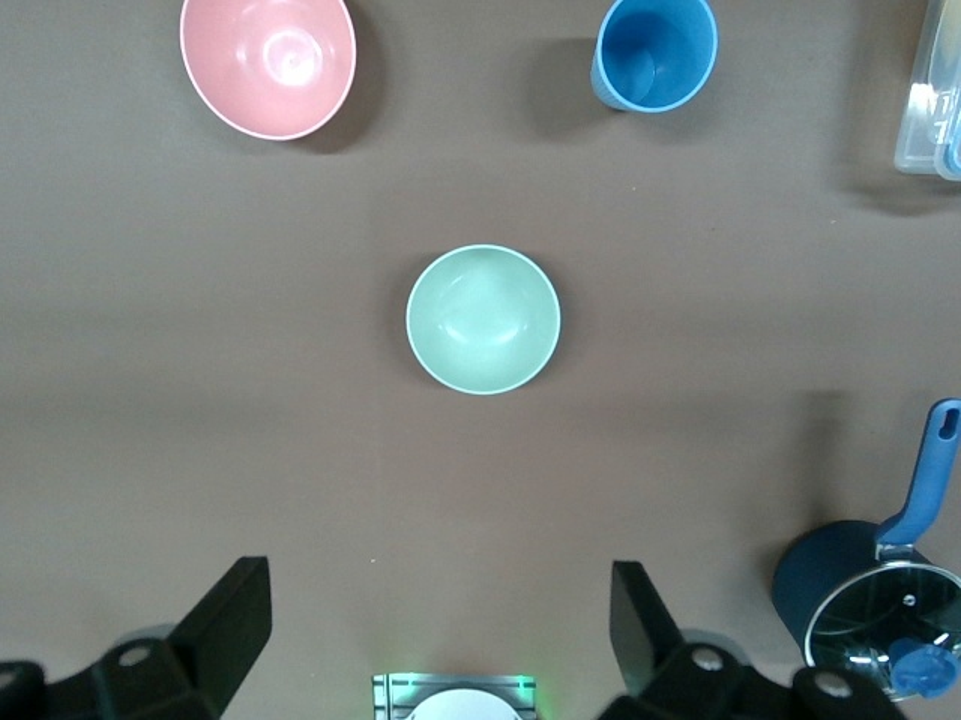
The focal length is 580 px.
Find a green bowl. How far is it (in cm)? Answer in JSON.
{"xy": [482, 308], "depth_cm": 56.4}
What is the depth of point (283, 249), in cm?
54.9
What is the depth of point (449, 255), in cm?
50.3
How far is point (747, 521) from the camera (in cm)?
63.2
